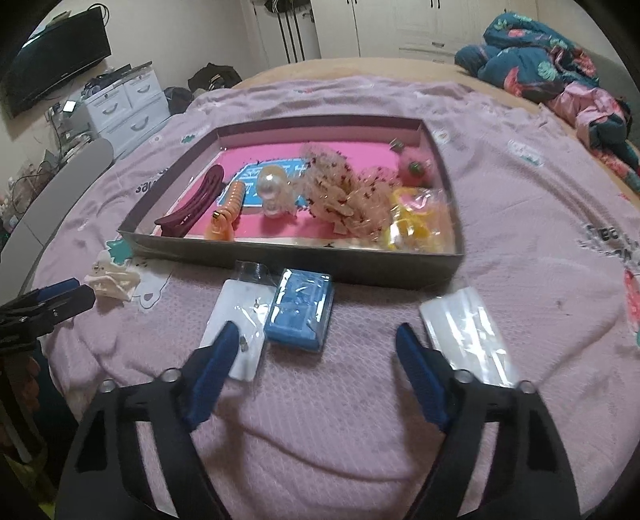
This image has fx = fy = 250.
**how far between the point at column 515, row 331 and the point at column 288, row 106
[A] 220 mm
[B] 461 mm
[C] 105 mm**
B

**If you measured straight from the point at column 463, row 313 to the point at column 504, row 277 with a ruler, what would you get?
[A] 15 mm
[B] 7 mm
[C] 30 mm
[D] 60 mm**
D

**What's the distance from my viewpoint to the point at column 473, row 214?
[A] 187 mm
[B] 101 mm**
A

